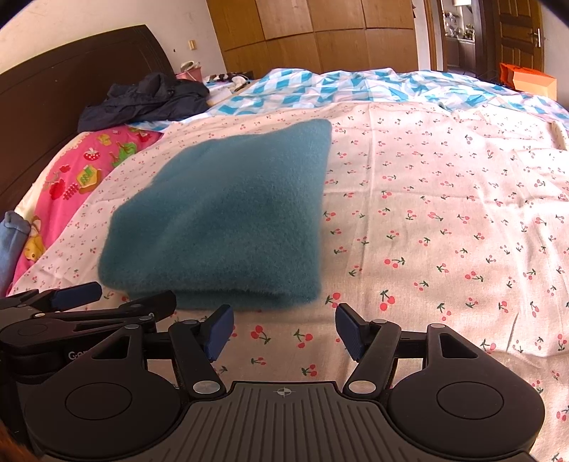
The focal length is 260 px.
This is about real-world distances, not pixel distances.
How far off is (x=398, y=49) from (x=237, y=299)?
226.0 cm

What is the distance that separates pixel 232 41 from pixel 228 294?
7.770 ft

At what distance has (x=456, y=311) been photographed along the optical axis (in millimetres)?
172

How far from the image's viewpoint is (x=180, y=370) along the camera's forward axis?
60 mm

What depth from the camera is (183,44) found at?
1.371m

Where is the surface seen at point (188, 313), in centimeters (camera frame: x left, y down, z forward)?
(9.1, 6.4, 23.0)

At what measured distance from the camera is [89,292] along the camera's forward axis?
0.183 meters

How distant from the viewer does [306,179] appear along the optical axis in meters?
0.245

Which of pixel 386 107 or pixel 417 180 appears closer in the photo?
pixel 417 180

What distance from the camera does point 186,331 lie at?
0.083 meters

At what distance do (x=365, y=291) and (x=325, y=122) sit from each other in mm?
269

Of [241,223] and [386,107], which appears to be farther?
[386,107]

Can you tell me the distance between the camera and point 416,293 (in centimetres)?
19.1

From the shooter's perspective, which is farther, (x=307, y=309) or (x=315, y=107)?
(x=315, y=107)

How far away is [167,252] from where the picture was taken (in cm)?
21.2

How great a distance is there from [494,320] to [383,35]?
7.268 feet

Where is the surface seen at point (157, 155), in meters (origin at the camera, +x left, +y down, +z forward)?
(0.306, -0.213, 0.550)
